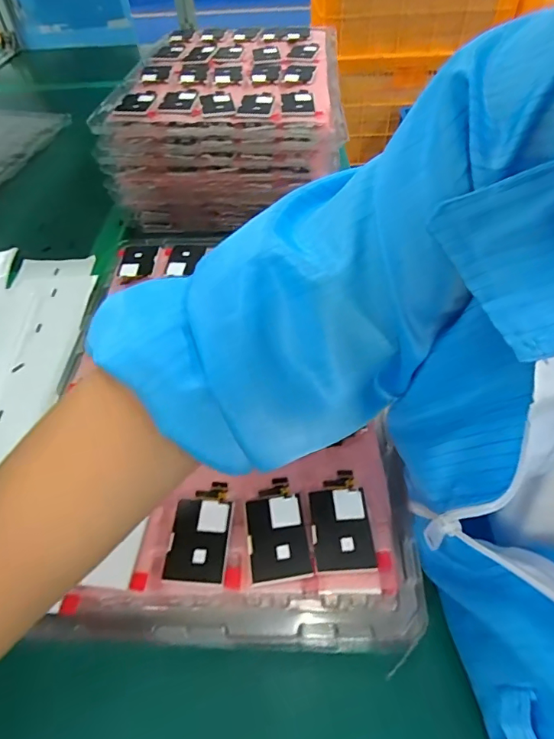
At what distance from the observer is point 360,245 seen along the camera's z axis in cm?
18.0

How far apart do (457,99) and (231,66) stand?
1.514 feet

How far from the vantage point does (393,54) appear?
1278mm

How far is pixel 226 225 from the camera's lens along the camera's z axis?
525mm

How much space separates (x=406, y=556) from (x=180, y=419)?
0.581 ft

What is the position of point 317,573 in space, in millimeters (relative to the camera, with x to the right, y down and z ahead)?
(23, 113, 280)

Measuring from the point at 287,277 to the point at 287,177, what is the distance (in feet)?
1.075

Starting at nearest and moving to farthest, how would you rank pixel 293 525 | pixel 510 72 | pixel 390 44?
pixel 510 72, pixel 293 525, pixel 390 44

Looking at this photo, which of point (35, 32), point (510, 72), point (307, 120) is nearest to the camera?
point (510, 72)

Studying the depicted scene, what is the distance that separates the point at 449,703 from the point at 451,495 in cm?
15.9

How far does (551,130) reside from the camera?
0.500 feet

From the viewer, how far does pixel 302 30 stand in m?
0.572

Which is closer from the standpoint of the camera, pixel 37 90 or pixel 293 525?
pixel 293 525

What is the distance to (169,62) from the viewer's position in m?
0.530

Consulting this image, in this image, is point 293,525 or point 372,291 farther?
point 293,525

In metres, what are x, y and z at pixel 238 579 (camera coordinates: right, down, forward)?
(-0.022, 0.117, 0.282)

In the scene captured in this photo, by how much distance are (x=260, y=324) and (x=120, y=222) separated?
0.425 meters

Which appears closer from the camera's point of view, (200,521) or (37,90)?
(200,521)

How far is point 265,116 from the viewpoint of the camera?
17.08 inches

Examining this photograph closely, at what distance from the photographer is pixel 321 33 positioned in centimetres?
57.2

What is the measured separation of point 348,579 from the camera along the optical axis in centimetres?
28.0

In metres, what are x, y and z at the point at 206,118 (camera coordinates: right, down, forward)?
(-0.071, -0.254, 0.437)
